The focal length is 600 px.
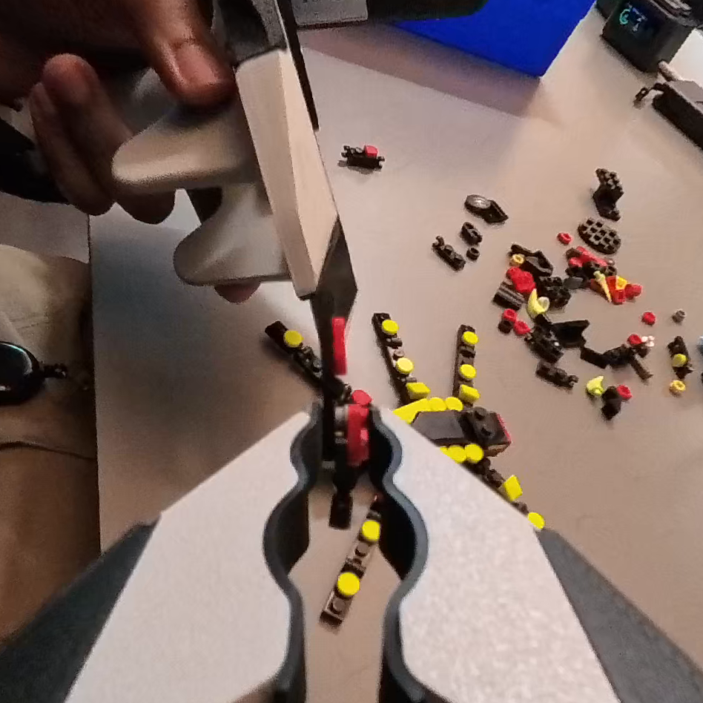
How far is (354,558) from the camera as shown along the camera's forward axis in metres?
0.207

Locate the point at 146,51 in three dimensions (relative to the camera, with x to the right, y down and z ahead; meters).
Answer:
(-0.062, -0.087, 0.202)

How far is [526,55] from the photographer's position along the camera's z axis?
575 mm

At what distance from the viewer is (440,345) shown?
12.21 inches

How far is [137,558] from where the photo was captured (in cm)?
8.4

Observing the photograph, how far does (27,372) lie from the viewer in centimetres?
25.8

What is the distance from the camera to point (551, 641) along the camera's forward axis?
2.75 inches

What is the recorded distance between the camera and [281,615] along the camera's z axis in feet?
0.241

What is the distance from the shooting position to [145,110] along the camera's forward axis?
0.219m

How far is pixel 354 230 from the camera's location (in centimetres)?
35.1

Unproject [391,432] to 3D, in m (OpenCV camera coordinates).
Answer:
(0.008, 0.017, 0.119)
